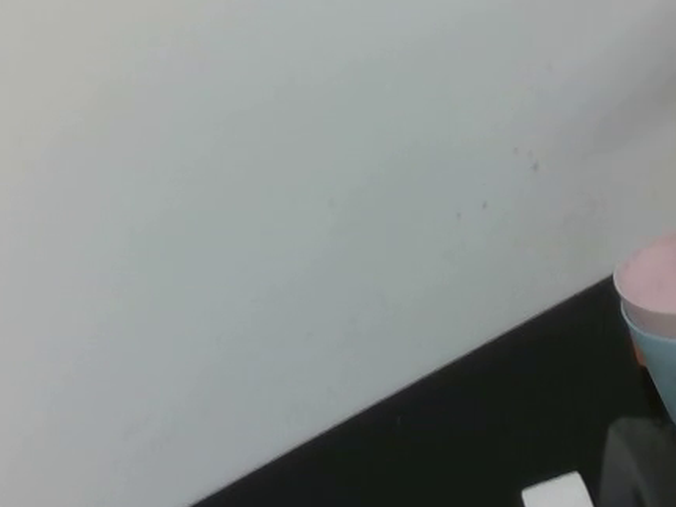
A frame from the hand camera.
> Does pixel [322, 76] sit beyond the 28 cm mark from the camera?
Yes.
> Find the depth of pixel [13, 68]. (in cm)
52.2 cm.
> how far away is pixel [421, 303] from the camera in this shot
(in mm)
678 mm.
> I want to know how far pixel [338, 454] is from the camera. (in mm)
666 mm.
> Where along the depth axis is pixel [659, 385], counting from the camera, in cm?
54.5 cm.
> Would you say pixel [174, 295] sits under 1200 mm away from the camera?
Yes.
